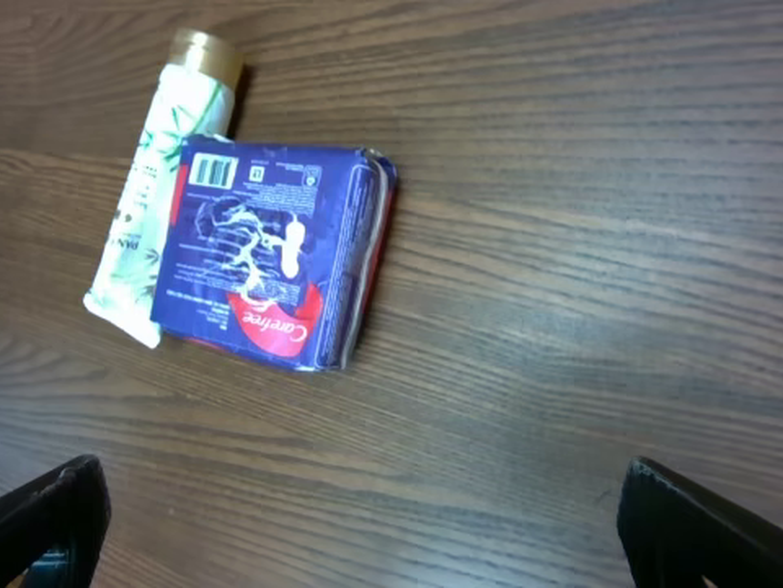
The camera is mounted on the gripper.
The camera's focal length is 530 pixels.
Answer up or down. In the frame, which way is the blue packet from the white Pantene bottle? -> Down
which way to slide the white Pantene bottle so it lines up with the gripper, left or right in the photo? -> Right
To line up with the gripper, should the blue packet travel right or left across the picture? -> Right
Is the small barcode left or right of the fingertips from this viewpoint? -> Left
